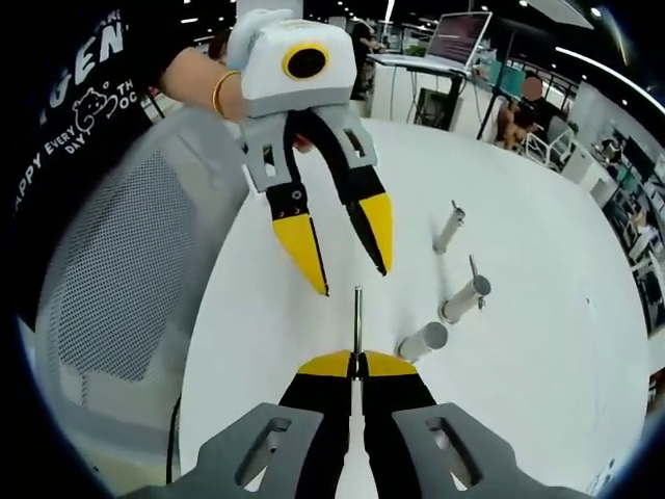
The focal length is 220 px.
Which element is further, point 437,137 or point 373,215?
point 437,137

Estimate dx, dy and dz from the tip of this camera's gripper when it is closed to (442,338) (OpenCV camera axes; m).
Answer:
(0.058, -0.007, 0.001)

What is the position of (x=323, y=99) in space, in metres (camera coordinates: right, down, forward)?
(-0.016, -0.107, 0.125)

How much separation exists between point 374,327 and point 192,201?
0.877 ft

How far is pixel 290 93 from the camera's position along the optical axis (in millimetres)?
109

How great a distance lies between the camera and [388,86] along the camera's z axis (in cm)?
150.5

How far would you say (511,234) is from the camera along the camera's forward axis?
27.4 cm

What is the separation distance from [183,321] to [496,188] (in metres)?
0.56

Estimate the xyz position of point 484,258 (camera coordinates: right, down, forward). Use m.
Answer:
(0.178, 0.005, 0.245)

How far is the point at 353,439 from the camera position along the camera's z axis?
134 millimetres

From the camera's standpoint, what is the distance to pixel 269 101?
4.33 inches

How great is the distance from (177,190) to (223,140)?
118 millimetres

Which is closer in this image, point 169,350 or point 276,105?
point 276,105

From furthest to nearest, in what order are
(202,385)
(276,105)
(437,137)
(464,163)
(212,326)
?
1. (437,137)
2. (464,163)
3. (212,326)
4. (202,385)
5. (276,105)

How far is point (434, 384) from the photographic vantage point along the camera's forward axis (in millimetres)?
163

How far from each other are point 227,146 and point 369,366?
347 millimetres

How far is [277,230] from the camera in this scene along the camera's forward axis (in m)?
0.12

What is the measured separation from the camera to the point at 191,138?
214 millimetres

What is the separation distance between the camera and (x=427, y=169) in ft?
1.14

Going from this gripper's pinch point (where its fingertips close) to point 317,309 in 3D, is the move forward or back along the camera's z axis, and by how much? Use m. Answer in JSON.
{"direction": "forward", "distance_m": 0.077}

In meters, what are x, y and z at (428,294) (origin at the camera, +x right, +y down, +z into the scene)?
(0.085, 0.042, 0.215)

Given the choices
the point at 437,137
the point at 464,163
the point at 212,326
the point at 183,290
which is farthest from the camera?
the point at 437,137

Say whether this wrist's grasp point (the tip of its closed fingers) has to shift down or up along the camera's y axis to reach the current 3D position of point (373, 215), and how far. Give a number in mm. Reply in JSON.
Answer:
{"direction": "up", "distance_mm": 84}

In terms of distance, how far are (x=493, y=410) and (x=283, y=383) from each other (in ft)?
0.68

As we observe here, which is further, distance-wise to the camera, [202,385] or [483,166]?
[483,166]

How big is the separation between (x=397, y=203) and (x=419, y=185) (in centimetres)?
6.3

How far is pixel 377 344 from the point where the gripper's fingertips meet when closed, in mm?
67
